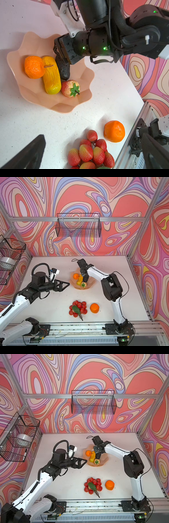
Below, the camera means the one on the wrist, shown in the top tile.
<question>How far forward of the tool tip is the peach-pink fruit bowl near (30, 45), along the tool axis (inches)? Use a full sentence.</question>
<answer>For the fingertips to be even with the peach-pink fruit bowl near (30, 45), the arm must advance 9.6 inches.</answer>
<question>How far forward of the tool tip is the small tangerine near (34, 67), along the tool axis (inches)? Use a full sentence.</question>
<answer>For the fingertips to be even with the small tangerine near (34, 67), the arm must advance 7.3 inches.</answer>
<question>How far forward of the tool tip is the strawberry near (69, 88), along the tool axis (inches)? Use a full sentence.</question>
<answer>For the fingertips to be even with the strawberry near (69, 88), the arm must advance 8.0 inches.</answer>
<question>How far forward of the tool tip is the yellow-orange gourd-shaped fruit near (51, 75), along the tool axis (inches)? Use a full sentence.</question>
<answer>For the fingertips to be even with the yellow-orange gourd-shaped fruit near (51, 75), the arm must advance 8.2 inches.</answer>
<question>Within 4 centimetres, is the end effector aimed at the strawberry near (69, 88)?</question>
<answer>No.</answer>
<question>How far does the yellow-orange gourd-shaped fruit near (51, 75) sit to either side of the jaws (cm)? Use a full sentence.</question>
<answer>The side-to-side move that centers the gripper on the yellow-orange gourd-shaped fruit near (51, 75) is 11.5 centimetres left.</answer>
